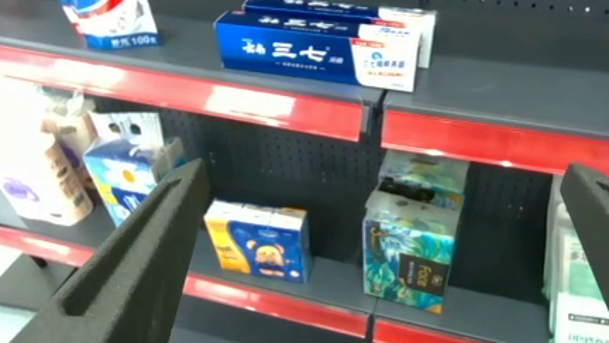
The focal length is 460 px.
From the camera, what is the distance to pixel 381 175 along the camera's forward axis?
72.2 centimetres

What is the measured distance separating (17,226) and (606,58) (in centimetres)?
105.0

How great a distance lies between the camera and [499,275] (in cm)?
78.8

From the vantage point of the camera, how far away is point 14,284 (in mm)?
1487

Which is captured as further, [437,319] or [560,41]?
[437,319]

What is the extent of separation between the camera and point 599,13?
0.610 meters

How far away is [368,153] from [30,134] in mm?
602

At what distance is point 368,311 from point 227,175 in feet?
1.467

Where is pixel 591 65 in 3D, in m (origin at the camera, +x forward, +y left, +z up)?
(0.531, -0.348, 0.128)

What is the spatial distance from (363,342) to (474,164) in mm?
510

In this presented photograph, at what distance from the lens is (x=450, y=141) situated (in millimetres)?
467

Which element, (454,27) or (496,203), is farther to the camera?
(496,203)

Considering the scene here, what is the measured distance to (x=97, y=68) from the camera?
598 millimetres

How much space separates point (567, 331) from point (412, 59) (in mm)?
485

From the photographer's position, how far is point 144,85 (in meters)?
0.578

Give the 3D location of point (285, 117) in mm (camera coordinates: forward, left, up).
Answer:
(523, 18, 59)

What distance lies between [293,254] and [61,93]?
532 millimetres

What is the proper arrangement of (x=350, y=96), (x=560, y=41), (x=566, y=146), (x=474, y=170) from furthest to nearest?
(x=474, y=170)
(x=560, y=41)
(x=350, y=96)
(x=566, y=146)

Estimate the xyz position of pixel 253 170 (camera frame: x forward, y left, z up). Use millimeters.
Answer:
(1037, 107, 1)

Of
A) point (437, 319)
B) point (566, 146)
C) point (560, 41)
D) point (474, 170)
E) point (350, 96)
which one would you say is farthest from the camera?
point (474, 170)

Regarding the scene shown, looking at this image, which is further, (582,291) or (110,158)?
(110,158)

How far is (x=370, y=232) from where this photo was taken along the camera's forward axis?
2.175ft

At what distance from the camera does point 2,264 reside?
1.614 m
